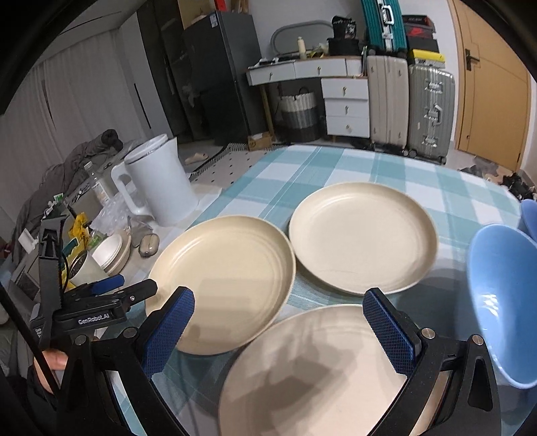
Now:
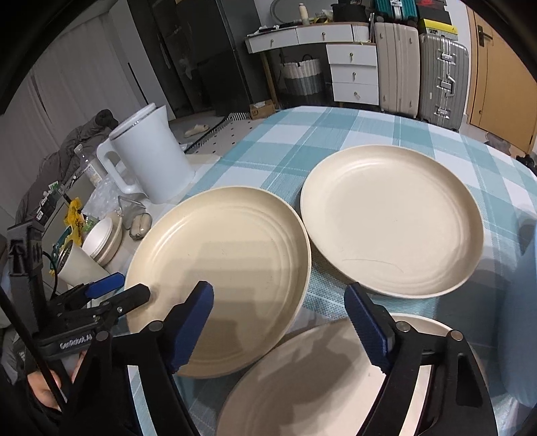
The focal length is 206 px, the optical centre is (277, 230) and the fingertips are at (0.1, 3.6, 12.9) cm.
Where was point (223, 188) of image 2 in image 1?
[227, 216]
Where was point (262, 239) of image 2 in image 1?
[259, 257]
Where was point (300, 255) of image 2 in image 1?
[287, 268]
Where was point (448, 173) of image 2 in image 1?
[413, 202]
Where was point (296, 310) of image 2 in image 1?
[280, 307]
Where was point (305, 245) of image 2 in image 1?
[291, 261]
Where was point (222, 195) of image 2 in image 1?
[225, 222]
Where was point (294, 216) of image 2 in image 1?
[284, 239]
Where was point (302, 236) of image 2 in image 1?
[289, 254]
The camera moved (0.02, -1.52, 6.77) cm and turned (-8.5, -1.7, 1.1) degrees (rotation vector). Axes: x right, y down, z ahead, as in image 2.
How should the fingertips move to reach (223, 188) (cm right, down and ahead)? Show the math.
Same point in image 1: (227, 216)
Lens distortion: small
Corrected for the turn = (227, 216) rotated by (8.5, 1.7, -1.1) degrees = (232, 186)
Shift in x = 232 - 223 = 9 px, too small to triangulate
Estimated depth: about 25.7 cm
Right of the camera: about -7.1 cm
Down from the camera: about -5.5 cm
Offset = (right, down, depth) - fingertips = (-7.1, -5.5, 25.7) - (0.1, 3.6, 12.9) = (-7.2, -9.1, 12.8) cm
If I closed now, would that point be between the fingertips? no
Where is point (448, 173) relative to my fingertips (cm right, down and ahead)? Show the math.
Same point in image 1: (413, 202)
Lens distortion: too large to triangulate
Estimated depth: about 19.1 cm
Right of the camera: about 22.3 cm
Down from the camera: about -7.5 cm
Offset = (right, down, depth) - fingertips = (22.3, -7.5, 19.1) - (0.1, 3.6, 12.9) = (22.2, -11.1, 6.2) cm
If I closed now, would that point be between the fingertips? no
